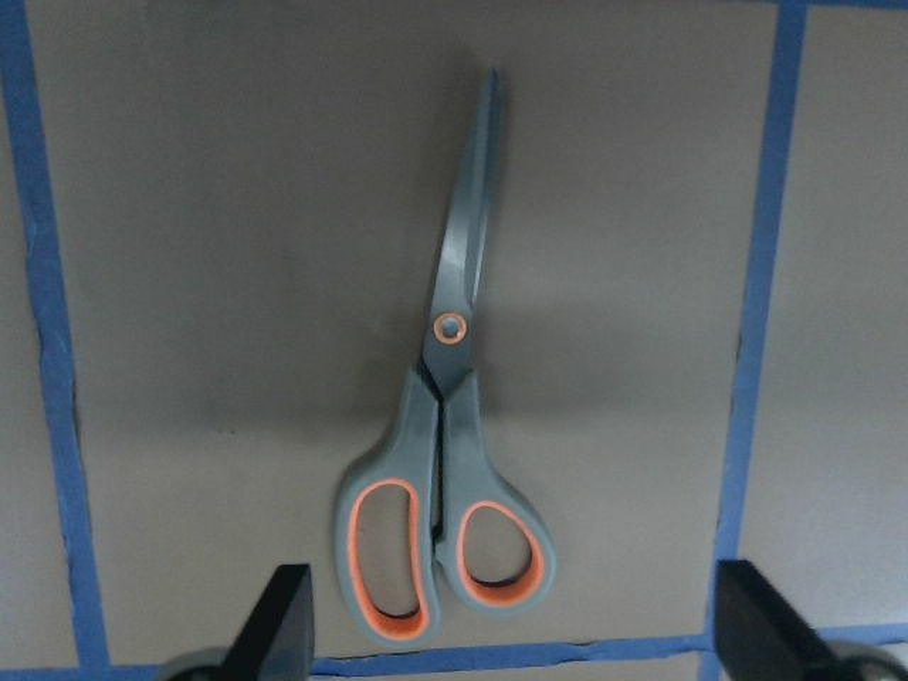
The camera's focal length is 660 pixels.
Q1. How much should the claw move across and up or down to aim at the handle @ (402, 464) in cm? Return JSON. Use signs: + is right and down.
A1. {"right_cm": -3.1, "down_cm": -1.0}

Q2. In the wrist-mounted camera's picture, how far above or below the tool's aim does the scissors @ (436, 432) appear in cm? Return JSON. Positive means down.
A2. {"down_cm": -2.1}

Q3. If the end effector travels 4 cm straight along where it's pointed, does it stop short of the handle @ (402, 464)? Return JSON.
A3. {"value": true}

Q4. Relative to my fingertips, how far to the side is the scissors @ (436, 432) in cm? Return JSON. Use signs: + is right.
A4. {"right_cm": -2.0}

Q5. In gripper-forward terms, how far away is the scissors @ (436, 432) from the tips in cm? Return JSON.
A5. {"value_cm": 6.4}

